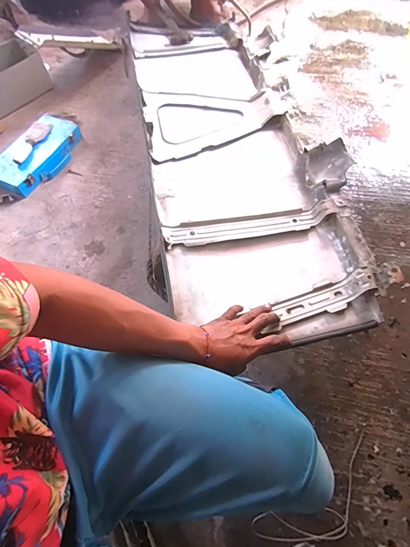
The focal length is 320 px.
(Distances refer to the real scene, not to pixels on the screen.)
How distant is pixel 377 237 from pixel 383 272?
1.204ft

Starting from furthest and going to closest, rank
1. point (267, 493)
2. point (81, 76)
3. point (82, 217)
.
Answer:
1. point (81, 76)
2. point (82, 217)
3. point (267, 493)

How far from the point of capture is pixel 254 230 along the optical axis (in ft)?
2.331

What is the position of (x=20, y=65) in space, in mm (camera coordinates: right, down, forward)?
(-670, -753, 1176)

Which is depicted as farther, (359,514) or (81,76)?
(81,76)

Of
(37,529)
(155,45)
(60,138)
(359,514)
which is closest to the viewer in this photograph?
(37,529)

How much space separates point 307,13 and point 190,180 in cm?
146.9

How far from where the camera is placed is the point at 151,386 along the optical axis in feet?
1.299

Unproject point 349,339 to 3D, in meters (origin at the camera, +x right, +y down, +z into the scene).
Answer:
(0.348, 0.158, 0.780)

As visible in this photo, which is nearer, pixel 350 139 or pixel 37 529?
pixel 37 529

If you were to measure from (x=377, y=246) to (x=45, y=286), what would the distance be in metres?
0.873

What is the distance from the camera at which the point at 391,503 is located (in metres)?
0.623

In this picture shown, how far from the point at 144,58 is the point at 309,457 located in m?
1.252

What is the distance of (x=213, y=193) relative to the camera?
2.518 feet

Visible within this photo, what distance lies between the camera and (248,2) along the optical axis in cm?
171.9

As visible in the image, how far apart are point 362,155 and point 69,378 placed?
111.5cm

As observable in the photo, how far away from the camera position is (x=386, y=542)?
0.600 m

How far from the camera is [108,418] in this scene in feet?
1.265

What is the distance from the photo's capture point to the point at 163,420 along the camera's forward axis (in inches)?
14.75

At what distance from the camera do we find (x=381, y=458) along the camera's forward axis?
661 mm

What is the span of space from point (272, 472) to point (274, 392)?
0.106m

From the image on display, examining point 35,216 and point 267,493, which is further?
point 35,216

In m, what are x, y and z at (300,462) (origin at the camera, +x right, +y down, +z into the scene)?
(0.108, 0.215, 0.370)
